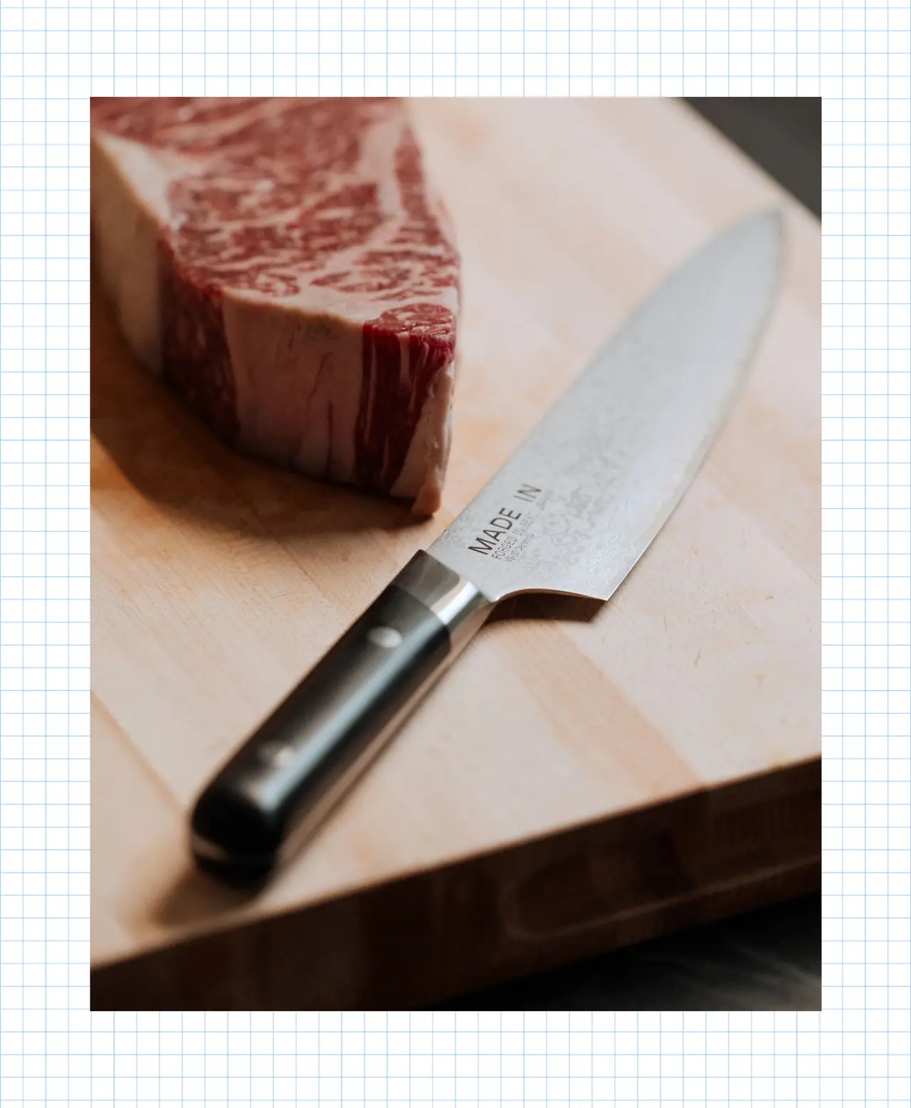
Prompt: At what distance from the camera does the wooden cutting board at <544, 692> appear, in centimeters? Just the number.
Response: 49

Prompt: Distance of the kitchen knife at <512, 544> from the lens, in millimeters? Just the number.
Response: 505

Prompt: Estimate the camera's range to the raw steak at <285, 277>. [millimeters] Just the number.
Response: 533

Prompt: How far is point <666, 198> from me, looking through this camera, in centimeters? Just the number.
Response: 67

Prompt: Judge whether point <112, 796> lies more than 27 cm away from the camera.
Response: Yes

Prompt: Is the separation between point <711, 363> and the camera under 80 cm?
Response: Yes

